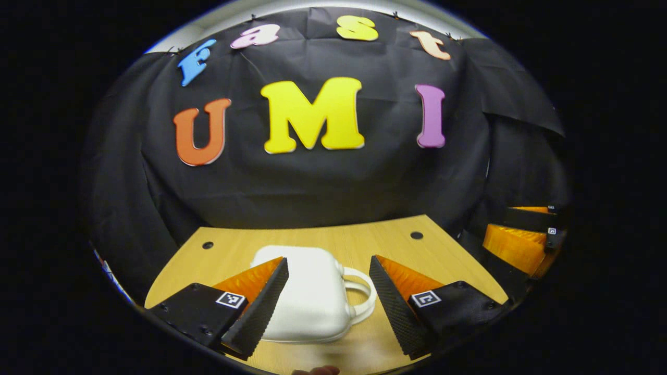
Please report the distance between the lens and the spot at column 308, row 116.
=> around 49.2 cm
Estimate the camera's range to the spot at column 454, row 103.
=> around 49.5 cm
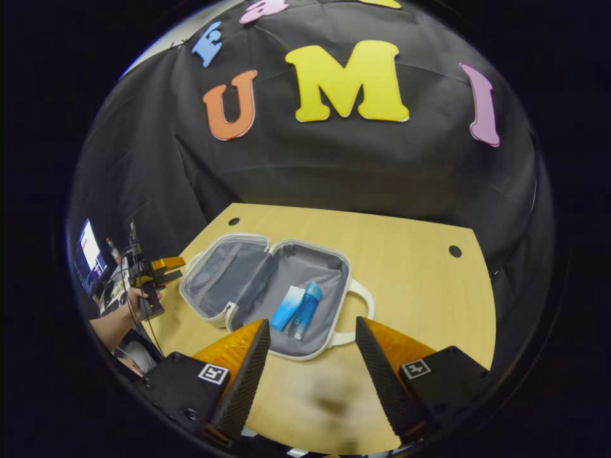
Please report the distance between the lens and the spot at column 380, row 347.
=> around 9.8 cm
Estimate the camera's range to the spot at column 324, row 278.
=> around 51.2 cm
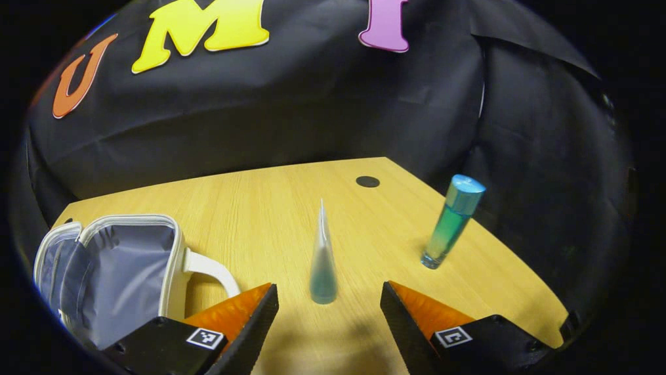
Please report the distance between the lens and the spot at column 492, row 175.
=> around 57.0 cm
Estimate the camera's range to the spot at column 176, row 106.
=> around 34.0 cm
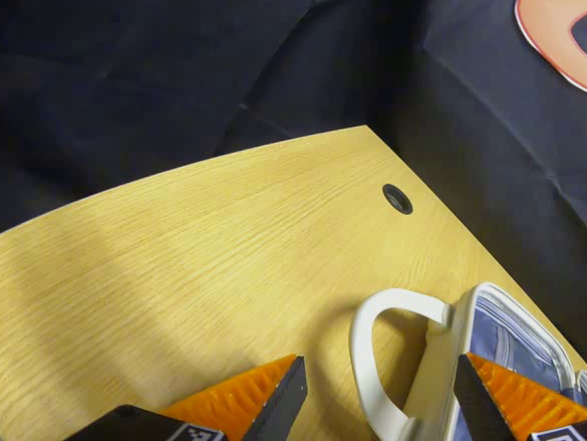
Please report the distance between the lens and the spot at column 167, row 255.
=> around 17.5 cm
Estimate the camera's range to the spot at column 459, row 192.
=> around 48.6 cm
